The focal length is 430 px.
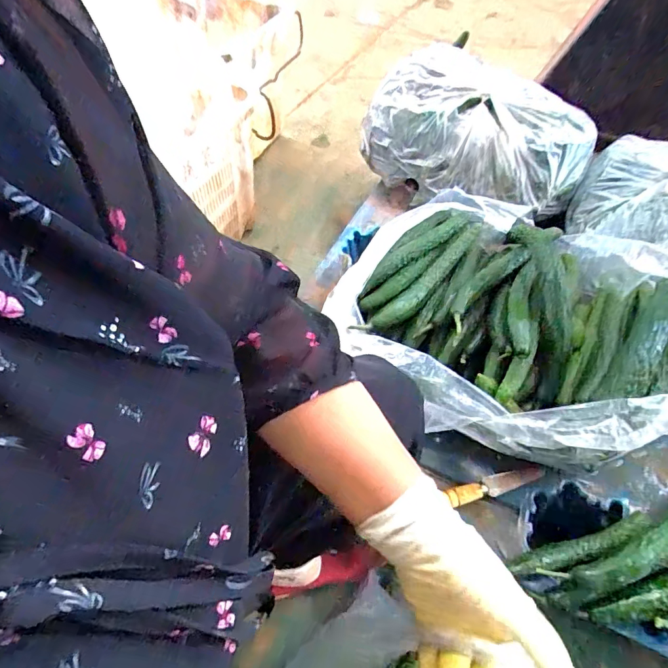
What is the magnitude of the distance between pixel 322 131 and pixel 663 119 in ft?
3.37

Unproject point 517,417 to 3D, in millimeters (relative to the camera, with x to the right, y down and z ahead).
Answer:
(224, 102, 523)

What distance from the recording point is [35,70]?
0.490 ft

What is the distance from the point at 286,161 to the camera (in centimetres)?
136.1

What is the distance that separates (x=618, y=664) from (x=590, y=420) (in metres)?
0.45

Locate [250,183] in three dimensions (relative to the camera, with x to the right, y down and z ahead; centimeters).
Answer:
(-20.4, -36.6, 104.2)

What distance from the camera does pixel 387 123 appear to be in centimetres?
101.3

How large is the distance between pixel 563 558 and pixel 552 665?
344mm

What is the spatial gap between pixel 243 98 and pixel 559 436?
89.0cm

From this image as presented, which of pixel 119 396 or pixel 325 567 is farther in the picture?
pixel 325 567

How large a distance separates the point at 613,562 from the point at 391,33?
84.21 inches

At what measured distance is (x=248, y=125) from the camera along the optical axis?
3.090 feet

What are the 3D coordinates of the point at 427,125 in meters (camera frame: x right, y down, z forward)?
(0.207, -0.463, 0.949)

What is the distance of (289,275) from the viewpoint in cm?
32.1

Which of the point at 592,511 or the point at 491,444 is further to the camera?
the point at 592,511

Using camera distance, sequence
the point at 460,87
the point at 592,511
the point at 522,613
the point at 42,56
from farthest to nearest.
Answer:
1. the point at 460,87
2. the point at 592,511
3. the point at 522,613
4. the point at 42,56

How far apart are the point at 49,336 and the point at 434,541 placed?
0.26 metres

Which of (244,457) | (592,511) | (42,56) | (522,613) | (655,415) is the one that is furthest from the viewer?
(592,511)

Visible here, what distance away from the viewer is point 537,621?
269mm

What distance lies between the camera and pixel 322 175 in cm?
133.0

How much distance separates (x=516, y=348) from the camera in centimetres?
54.8

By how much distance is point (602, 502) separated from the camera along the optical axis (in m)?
0.63

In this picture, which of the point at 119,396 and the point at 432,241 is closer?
the point at 119,396
